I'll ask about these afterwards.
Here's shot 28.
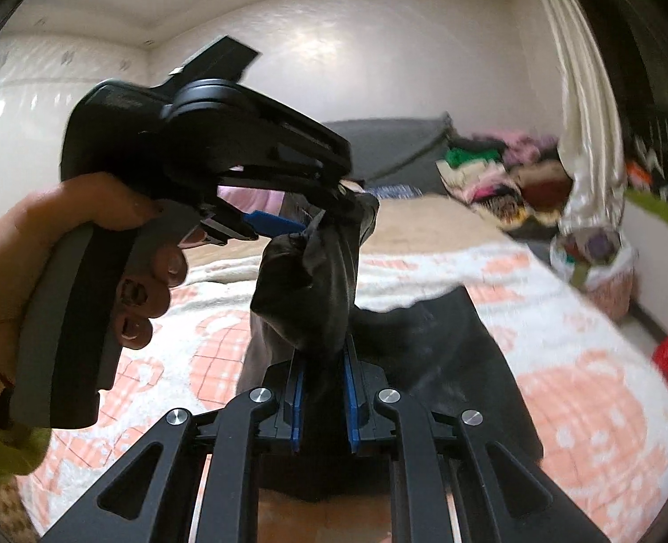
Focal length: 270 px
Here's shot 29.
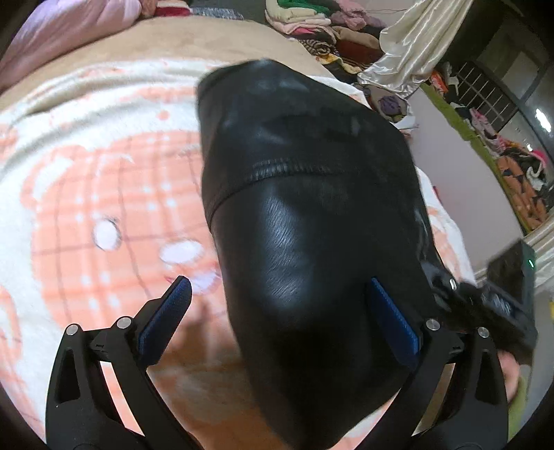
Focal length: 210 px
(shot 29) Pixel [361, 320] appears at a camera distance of 0.09 metres.
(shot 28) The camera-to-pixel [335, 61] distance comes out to 1.84 metres.
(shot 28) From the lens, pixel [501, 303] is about 0.41 metres away.
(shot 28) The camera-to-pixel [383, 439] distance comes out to 0.06 metres.
